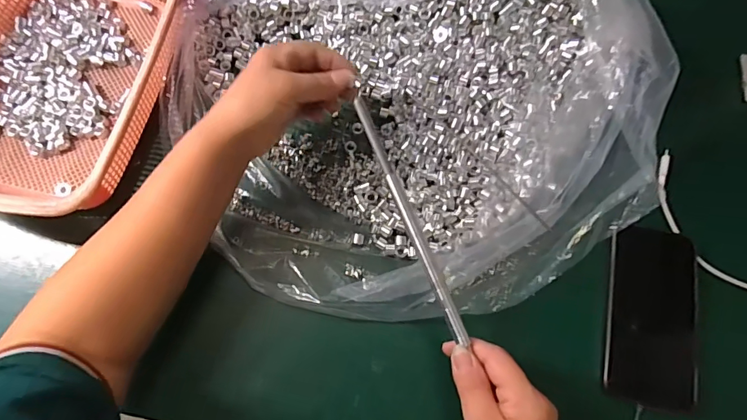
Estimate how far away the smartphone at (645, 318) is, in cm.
39.9
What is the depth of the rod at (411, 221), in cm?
35.0
